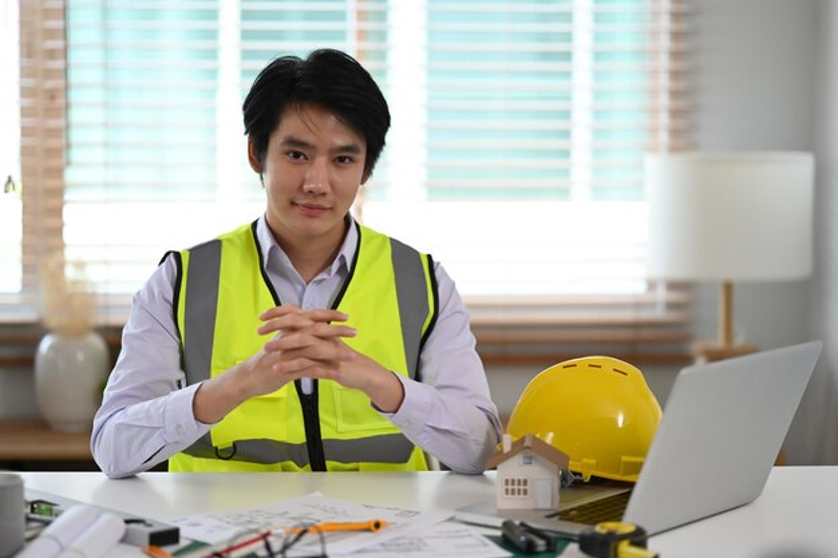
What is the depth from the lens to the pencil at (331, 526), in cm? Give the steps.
Opposite edges: (288, 528), (385, 526)
Real size across the view ≈ 13.0 cm
Size in pixels = sqrt((385 - 288)^2 + (528 - 526)^2) = 97 px
Focal length ≈ 2590 px
Depth = focal length * real size / size in pixels = 2590 * 13.0 / 97 = 347.1 cm
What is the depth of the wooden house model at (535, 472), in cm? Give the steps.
Opposite edges: (530, 434), (530, 510)
Real size across the view ≈ 10.6 cm
Size in pixels = 510 - 434 = 76 px
Depth = focal length * real size / size in pixels = 2590 * 10.6 / 76 = 361.2 cm
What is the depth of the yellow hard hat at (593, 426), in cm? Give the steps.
Opposite edges: (527, 385), (652, 441)
Real size across the view ≈ 19.6 cm
Size in pixels = sqrt((652 - 527)^2 + (441 - 385)^2) = 137 px
Depth = focal length * real size / size in pixels = 2590 * 19.6 / 137 = 370.5 cm
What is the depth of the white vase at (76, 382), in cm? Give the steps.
Opposite edges: (71, 334), (71, 432)
Real size across the view ≈ 19.3 cm
Size in pixels = 432 - 334 = 98 px
Depth = focal length * real size / size in pixels = 2590 * 19.3 / 98 = 510.1 cm
